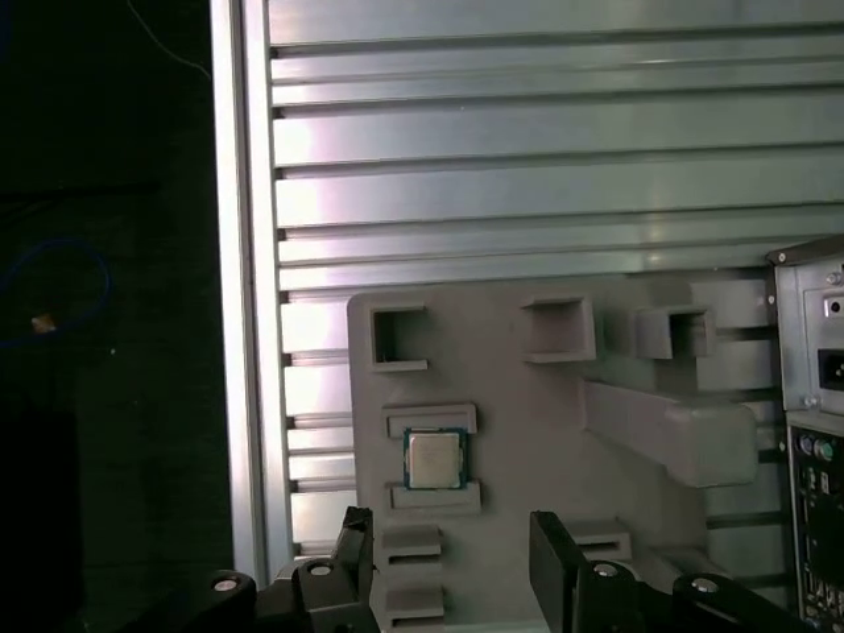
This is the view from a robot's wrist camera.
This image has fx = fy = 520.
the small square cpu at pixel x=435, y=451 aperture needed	3.7 centimeters
